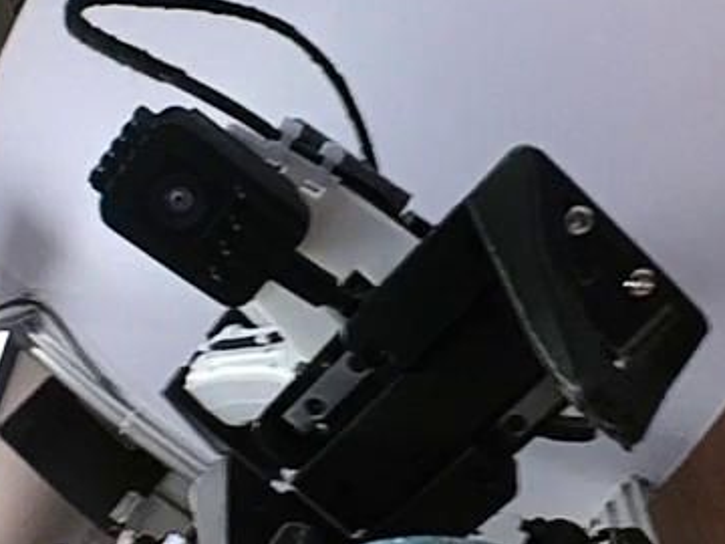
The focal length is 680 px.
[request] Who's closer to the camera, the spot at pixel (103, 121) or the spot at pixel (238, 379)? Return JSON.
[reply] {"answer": "spot at pixel (238, 379)"}
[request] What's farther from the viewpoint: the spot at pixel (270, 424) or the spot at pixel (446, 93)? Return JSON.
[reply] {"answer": "spot at pixel (446, 93)"}
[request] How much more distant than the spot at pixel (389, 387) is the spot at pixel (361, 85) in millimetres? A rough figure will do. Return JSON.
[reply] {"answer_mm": 486}
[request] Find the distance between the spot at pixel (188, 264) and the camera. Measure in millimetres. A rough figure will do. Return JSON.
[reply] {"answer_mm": 177}
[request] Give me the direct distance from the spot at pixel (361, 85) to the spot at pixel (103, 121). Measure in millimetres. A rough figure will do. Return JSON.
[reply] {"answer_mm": 318}
